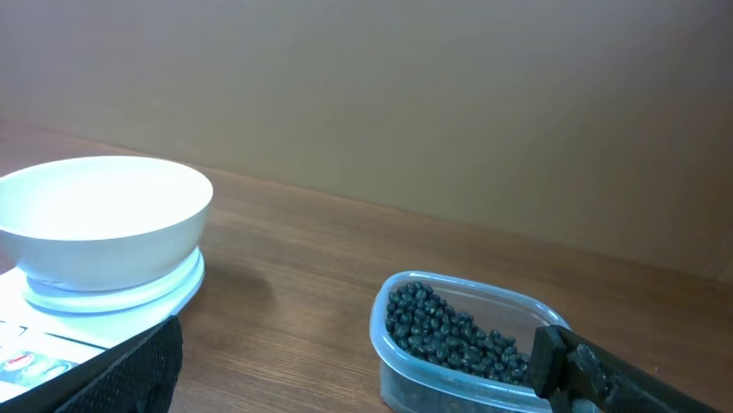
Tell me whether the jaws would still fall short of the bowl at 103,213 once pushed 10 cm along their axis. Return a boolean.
True
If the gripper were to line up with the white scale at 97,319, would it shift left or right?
left
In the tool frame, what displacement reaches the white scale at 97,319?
Left by 21.1 cm / down by 13.2 cm / forward by 15.4 cm
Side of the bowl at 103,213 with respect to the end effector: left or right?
left
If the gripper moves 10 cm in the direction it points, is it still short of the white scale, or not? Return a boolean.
True
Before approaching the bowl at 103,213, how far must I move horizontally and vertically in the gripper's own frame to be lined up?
Left by 26.6 cm / down by 9.2 cm
